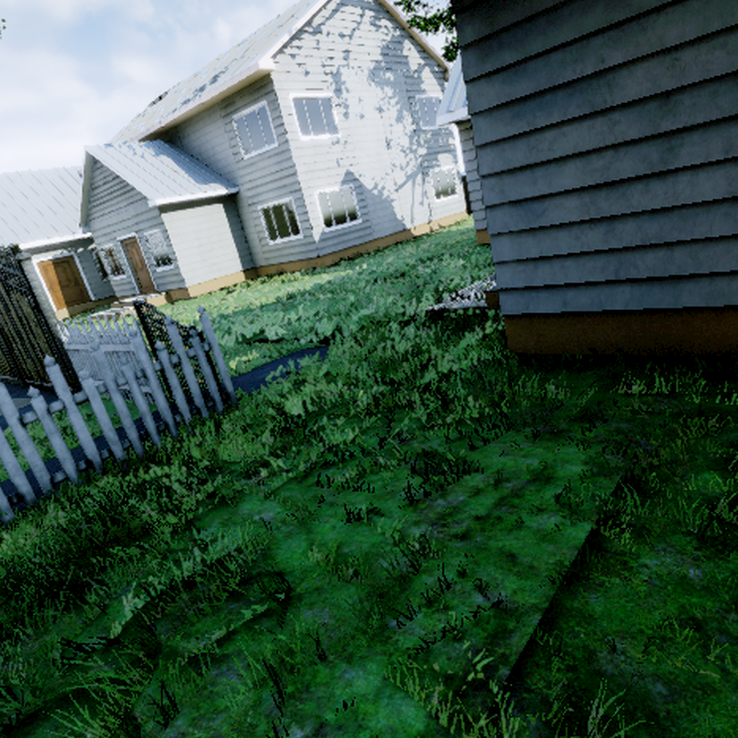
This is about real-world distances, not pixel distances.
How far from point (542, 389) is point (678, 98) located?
2.17m

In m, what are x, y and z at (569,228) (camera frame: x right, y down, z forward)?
(1.64, -1.14, 4.05)

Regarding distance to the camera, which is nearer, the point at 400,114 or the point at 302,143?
the point at 302,143

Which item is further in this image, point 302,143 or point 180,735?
point 302,143

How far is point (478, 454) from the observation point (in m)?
3.35

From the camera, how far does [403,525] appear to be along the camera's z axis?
2.82 meters

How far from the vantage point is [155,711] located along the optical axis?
6.50 ft

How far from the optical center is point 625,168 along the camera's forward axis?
3.62 metres

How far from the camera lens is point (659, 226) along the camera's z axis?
3.62m

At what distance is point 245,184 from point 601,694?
1941cm

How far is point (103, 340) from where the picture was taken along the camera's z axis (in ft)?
23.7

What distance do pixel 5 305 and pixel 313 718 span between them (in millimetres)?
10409

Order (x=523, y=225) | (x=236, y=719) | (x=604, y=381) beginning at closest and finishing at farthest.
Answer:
(x=236, y=719) → (x=604, y=381) → (x=523, y=225)

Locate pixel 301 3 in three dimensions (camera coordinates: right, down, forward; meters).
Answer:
(-2.50, -13.66, 19.19)

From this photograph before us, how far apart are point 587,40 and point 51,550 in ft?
16.7

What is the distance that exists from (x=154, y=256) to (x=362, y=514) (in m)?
18.5

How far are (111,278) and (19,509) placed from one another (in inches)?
772

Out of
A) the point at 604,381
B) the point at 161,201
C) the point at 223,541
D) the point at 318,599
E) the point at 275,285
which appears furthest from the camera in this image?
the point at 161,201

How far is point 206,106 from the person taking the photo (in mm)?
18149

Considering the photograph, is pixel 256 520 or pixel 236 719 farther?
pixel 256 520

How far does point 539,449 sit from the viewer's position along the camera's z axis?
320 cm

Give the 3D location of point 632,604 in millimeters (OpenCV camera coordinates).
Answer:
(1054, 938, 1958)

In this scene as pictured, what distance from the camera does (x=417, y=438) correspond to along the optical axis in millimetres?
3802
